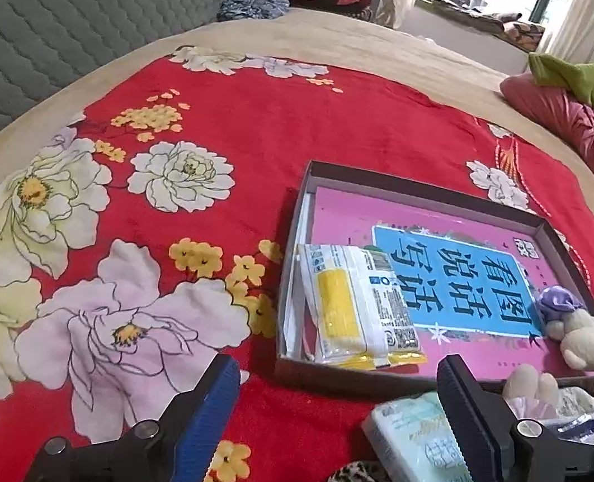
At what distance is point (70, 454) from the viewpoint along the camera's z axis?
63 millimetres

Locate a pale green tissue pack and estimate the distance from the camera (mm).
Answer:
[420, 451], 142 mm

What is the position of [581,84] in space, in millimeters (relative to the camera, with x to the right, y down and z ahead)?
(835, -512, 703)

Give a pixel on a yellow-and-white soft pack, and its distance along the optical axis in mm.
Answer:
[356,305], 228 mm

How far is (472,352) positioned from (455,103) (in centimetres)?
68.2

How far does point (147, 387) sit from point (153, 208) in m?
0.16

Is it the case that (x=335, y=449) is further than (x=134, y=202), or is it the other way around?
(x=134, y=202)

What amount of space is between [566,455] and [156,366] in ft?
0.62

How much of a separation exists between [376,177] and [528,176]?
353 millimetres

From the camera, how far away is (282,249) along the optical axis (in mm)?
282

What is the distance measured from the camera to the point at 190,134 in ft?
1.22

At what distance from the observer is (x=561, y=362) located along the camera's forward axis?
22.5 centimetres

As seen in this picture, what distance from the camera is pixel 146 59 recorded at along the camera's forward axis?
581 millimetres

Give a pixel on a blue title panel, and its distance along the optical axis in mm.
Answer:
(454,277), 287 mm

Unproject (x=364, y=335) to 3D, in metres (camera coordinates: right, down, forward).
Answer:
(0.043, 0.060, 0.211)

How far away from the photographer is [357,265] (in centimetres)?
25.8

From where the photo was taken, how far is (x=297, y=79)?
0.54 meters

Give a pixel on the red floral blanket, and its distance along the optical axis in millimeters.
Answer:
(247,121), 420 millimeters

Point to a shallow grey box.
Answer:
[426, 188]

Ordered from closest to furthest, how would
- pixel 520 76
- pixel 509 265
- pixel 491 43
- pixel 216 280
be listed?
pixel 216 280 < pixel 509 265 < pixel 520 76 < pixel 491 43

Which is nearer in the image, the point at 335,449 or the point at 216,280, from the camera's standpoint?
the point at 335,449

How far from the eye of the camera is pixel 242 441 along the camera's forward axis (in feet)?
0.53
